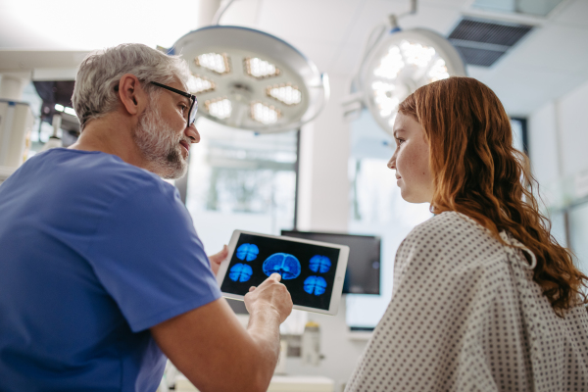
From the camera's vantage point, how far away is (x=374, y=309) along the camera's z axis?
12.5 ft

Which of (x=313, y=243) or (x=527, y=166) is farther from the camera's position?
(x=313, y=243)

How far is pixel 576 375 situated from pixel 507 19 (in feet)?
9.27

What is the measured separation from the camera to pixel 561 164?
4.14 metres

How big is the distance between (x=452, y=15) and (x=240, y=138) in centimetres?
199

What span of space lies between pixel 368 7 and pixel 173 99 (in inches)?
90.2

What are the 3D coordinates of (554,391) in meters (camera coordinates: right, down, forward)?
(0.46, 0.34, 0.80)

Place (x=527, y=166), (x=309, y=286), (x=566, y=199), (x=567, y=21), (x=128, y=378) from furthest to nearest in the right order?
(x=566, y=199)
(x=567, y=21)
(x=309, y=286)
(x=527, y=166)
(x=128, y=378)

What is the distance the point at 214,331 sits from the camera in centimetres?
76

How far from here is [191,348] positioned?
74 cm

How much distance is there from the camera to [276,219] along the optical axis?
3.97 metres

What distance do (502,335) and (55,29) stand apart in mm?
3357

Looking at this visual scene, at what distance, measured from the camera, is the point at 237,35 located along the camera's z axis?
4.29ft

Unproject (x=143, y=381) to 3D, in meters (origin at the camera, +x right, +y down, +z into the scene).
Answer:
(-0.29, 0.36, 0.87)

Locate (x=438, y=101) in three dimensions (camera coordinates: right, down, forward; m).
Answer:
(0.32, -0.21, 1.02)

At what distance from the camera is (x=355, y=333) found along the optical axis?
343cm

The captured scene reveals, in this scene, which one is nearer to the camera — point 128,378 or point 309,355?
point 128,378

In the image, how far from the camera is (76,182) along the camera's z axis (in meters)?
0.80

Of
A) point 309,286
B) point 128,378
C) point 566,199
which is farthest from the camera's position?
point 566,199

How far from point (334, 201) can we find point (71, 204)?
2.97m

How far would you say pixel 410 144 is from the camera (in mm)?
1080

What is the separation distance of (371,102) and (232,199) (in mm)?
2363

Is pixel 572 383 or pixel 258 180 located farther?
pixel 258 180
